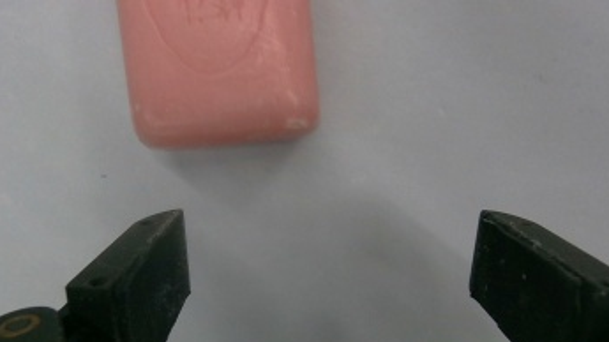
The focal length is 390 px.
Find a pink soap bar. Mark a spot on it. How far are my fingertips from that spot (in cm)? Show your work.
Where the fingertips would meet: pixel (329, 233), depth ≈ 11.2 cm
Pink soap bar: pixel (218, 67), depth ≈ 10.0 cm
Forward = object depth - fingertip depth = 10.0 - 11.2 = -1.2 cm
Right of the fingertips ≈ -3.0 cm
Down from the fingertips ≈ -4.4 cm
Straight-line distance = √(forward² + right² + down²) = √((-1.2)² + (-3.0)² + (-4.4)²) = 5.5 cm
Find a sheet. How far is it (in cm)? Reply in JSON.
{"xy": [472, 106], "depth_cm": 12.7}
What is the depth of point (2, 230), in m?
0.134
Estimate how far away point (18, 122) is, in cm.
13.0
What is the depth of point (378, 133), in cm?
12.8
